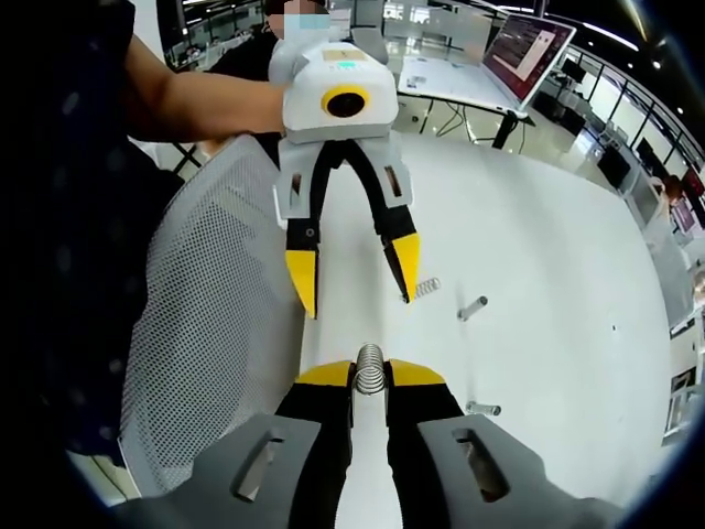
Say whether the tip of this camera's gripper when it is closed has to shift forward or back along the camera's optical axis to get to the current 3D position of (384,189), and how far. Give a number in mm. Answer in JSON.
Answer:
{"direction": "forward", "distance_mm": 35}

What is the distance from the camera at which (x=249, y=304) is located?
24.2 centimetres

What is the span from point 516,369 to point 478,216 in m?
0.26

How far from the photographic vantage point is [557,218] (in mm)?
381

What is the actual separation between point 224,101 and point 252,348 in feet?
0.92

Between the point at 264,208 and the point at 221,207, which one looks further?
the point at 264,208

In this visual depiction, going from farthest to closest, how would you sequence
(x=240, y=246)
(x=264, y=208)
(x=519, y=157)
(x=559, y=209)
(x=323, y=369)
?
(x=519, y=157)
(x=559, y=209)
(x=264, y=208)
(x=240, y=246)
(x=323, y=369)

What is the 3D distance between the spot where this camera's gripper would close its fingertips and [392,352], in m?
0.14

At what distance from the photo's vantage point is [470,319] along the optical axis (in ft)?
0.90

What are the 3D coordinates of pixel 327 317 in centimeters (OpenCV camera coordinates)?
(-4.2, 6.8, 27.6)

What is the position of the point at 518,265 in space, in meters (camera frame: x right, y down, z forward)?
(0.251, 0.006, 0.317)

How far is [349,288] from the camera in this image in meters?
0.30

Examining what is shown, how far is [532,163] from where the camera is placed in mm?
482

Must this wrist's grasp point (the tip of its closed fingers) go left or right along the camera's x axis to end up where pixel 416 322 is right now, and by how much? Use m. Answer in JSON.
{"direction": "right", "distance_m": 0.063}

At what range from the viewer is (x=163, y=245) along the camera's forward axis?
0.15 meters

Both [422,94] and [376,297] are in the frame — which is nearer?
[376,297]

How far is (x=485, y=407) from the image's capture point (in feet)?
0.60

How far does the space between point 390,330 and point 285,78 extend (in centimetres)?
26.6

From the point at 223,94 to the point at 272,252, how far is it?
0.20 meters

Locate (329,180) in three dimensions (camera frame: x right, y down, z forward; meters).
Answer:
(-0.058, -0.146, 0.399)

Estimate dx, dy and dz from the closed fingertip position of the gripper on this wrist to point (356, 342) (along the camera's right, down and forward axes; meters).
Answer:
(-0.011, 0.032, 0.136)

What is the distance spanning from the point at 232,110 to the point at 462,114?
277.8cm

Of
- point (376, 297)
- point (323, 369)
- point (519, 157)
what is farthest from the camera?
point (519, 157)

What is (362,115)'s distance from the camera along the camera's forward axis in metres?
0.13

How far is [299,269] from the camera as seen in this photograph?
0.15 meters

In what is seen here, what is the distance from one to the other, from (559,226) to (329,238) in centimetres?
47.6
